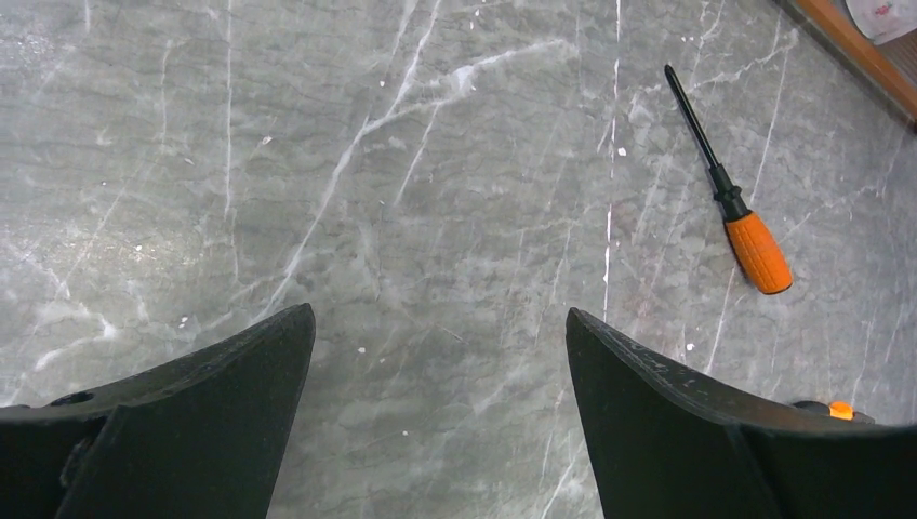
How far apart are the jaw tips and the screwdriver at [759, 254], in inches? 12 in.
